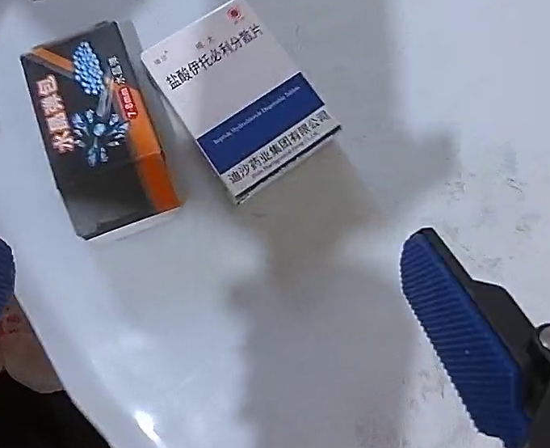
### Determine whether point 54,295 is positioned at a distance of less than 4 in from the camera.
nope

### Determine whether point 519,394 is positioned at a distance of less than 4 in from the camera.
yep

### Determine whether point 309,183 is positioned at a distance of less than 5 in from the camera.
nope

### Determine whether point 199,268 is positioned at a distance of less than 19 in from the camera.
yep

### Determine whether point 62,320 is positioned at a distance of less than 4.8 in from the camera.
nope

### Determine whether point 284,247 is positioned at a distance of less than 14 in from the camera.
yep

